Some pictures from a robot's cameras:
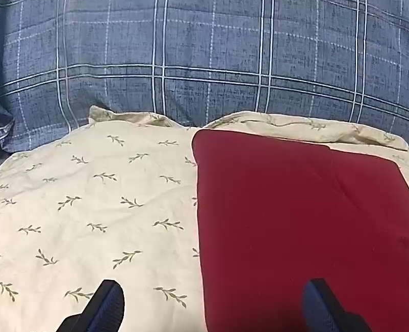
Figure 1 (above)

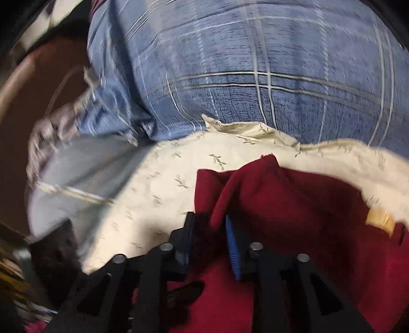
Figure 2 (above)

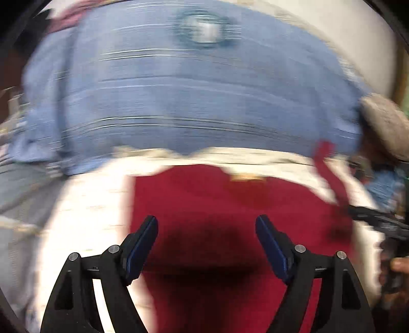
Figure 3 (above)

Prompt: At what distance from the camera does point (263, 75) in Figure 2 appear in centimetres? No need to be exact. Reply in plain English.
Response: The camera is separated from point (263, 75) in Figure 2 by 15 centimetres.

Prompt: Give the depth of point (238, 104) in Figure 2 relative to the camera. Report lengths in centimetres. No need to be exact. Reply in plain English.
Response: Measured from the camera, point (238, 104) in Figure 2 is 19 centimetres away.

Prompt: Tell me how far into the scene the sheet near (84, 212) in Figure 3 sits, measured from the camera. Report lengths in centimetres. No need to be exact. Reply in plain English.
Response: In camera coordinates, the sheet near (84, 212) in Figure 3 has a depth of 22 centimetres.

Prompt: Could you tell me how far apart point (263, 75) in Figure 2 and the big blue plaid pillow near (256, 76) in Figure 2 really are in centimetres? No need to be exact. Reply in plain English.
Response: Point (263, 75) in Figure 2 and the big blue plaid pillow near (256, 76) in Figure 2 sit about 1 centimetre from each other.

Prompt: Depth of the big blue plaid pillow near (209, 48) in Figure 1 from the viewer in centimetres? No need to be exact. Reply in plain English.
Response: The camera is separated from the big blue plaid pillow near (209, 48) in Figure 1 by 39 centimetres.

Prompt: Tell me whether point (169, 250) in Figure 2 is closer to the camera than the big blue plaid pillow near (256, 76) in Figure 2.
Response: Yes

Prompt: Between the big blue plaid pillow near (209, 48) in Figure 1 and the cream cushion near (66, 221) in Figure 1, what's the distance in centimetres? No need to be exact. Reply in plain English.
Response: Between the big blue plaid pillow near (209, 48) in Figure 1 and the cream cushion near (66, 221) in Figure 1, the distance is 27 centimetres.

